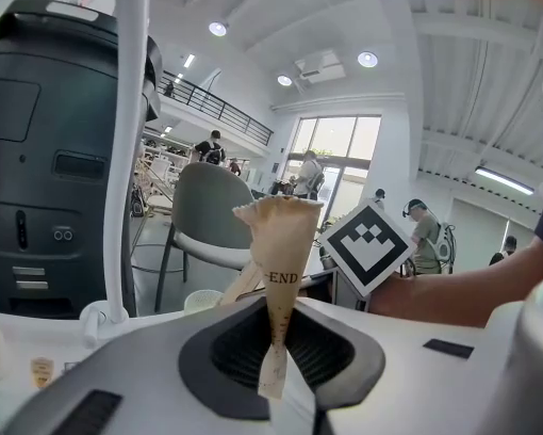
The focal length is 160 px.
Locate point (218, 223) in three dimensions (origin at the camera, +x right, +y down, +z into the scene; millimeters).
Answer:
(-179, 20, 532)

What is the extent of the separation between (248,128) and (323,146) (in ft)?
9.508

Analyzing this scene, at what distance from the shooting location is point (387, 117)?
3.483 m

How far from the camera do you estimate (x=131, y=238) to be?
1.212m

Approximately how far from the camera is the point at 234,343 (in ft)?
0.214

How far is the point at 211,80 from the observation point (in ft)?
14.276

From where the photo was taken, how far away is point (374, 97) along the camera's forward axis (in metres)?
3.497

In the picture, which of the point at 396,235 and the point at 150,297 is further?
the point at 150,297

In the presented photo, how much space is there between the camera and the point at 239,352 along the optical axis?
67 millimetres

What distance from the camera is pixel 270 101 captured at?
5794mm

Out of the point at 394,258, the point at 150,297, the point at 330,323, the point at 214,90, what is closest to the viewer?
the point at 330,323

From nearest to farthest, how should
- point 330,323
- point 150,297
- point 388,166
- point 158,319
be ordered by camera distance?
point 330,323, point 158,319, point 150,297, point 388,166

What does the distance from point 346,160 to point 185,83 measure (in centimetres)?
574.4

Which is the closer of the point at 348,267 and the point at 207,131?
the point at 348,267

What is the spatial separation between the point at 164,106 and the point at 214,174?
5.369 meters

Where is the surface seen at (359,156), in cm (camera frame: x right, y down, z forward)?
(263.6, -185.3, 430.5)

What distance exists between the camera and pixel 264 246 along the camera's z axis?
85mm

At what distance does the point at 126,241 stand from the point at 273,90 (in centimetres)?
729.3

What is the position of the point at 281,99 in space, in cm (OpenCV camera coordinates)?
(39.3, -480.1, 569.2)

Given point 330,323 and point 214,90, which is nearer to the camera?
point 330,323

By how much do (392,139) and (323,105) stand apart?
269.3cm

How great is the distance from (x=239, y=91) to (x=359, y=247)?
674.5 cm

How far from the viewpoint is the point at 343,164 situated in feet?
15.263
